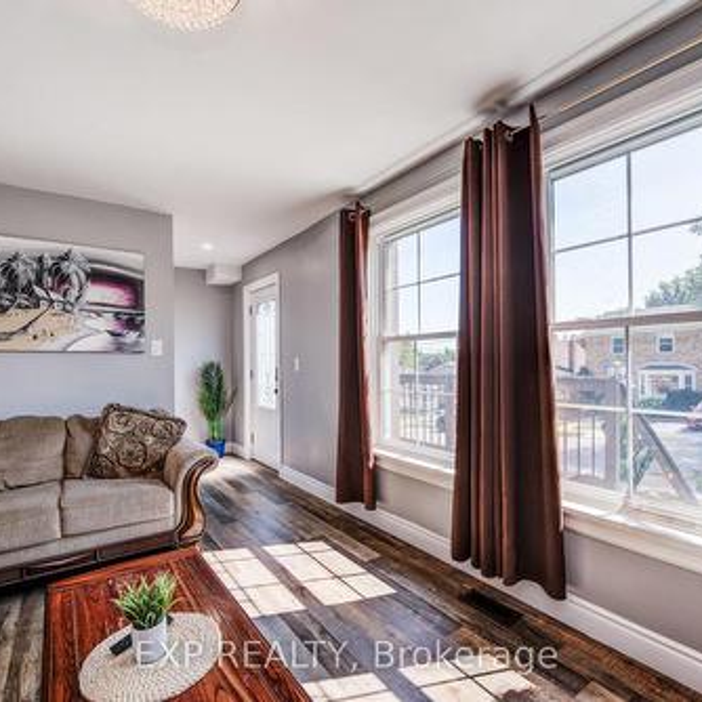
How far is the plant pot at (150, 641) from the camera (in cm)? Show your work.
Edges: (168, 617), (138, 664)
Real size ≈ 14.8 cm
Size in pixels = √((168 - 138)² + (664 - 617)²) = 56 px
Focal length ≈ 440 px
Distance from the camera = focal length · real size / size in pixels = 440 · 14.8 / 56 = 116.3 cm
